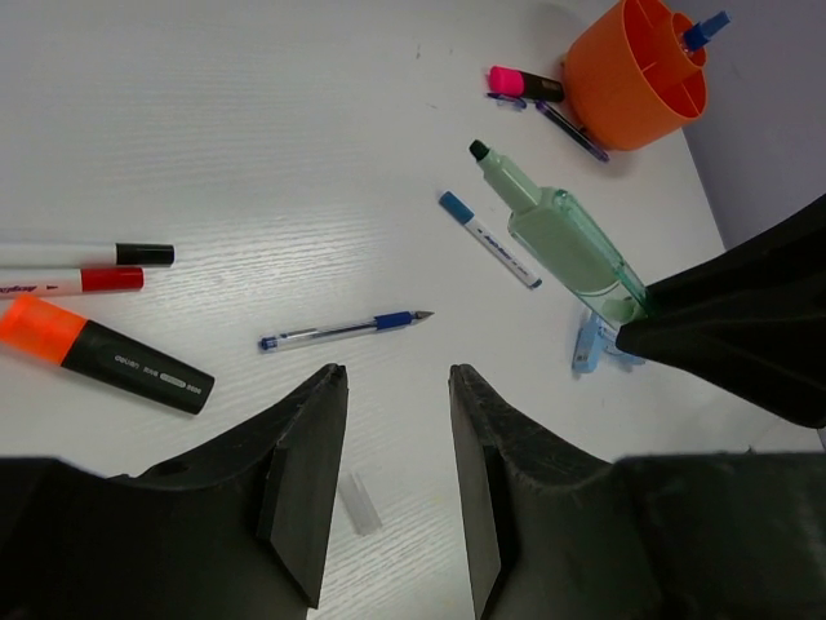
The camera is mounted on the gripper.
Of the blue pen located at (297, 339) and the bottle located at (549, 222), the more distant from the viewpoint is the blue pen.
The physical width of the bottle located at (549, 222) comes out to 2.4 centimeters.
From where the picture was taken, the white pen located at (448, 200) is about 43.1 centimeters away.
